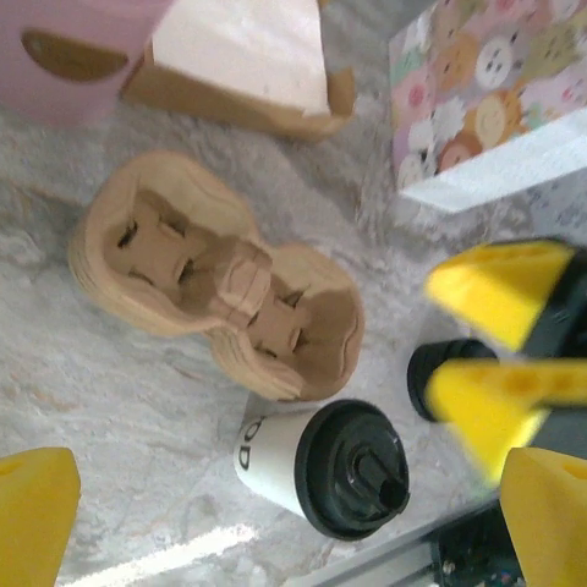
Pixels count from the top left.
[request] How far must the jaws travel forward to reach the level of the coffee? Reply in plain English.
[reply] The coffee is 14.8 centimetres ahead.
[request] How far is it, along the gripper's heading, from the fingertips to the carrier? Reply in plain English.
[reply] 22.0 centimetres along the approach axis.
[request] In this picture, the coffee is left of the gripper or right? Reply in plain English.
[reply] Right.
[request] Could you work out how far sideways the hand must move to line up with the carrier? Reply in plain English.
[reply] My estimate is 5.0 centimetres left.
